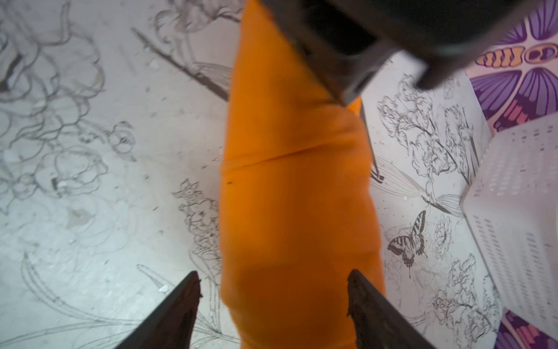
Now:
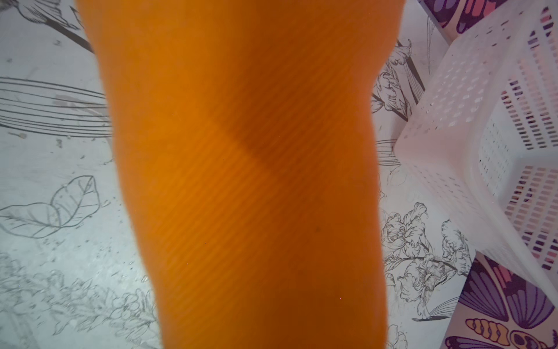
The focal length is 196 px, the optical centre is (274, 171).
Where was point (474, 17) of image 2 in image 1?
[510, 121]
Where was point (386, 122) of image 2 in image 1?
[457, 181]
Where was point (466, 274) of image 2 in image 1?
[496, 331]
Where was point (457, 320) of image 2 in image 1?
out of view
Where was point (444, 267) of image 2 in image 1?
[483, 320]
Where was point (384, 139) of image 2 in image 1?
[454, 194]
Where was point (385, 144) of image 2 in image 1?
[455, 198]
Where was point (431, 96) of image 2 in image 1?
[492, 169]
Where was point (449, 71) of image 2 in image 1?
[504, 154]
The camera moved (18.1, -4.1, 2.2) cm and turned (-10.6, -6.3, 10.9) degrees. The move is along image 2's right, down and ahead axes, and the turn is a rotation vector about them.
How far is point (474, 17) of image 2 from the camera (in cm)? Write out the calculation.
In image 1: (510, 121)
Lens distortion: small, but non-square pixels can throw off triangulation
Depth by eye ~ 27.3 cm
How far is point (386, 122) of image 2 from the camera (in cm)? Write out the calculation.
In image 1: (457, 181)
Lens distortion: small
Without the rotation = (457, 181) rotated by (10.6, 6.3, -10.9) degrees = (503, 101)
Parallax in x = 503 - 386 = 117 px
Pixels from centre = 503 - 274 = 229 px
Depth = (focal length * move right - pixels from centre * move ahead) / parallax = (196 * 18.1 - 229 * 2.2) / 117 = (3547.6 - 503.8) / 117 = 3043.8 / 117 = 26.0 cm
